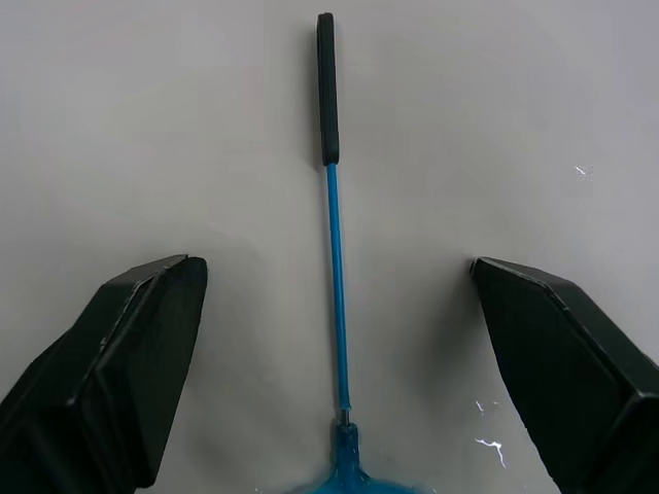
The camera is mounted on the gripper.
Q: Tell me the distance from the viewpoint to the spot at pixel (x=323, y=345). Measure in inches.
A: Roughly 4.0 in.
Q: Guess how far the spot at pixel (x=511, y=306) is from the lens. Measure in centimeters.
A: Looks like 8.2 cm.
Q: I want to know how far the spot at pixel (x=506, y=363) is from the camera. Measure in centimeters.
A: Estimated at 8.4 cm.
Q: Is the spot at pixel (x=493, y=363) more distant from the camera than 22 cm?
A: no
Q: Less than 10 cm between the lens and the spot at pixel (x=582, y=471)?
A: yes
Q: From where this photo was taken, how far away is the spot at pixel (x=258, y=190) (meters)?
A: 0.107 m, roughly.
